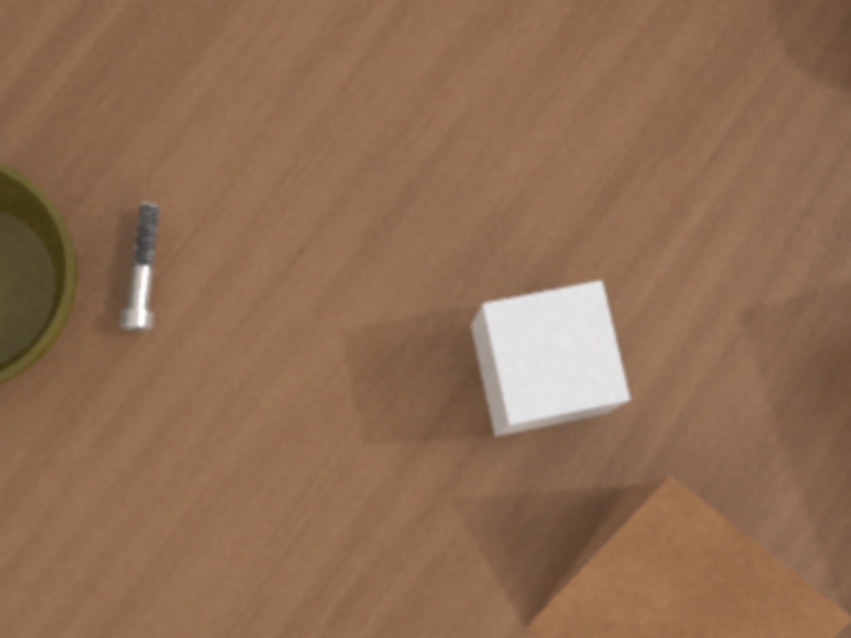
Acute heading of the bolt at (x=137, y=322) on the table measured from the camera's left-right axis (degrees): 86
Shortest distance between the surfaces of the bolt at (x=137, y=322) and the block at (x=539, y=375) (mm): 91
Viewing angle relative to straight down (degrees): 11
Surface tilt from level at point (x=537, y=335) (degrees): 0
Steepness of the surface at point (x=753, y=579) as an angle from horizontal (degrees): 43
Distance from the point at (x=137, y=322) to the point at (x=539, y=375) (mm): 113
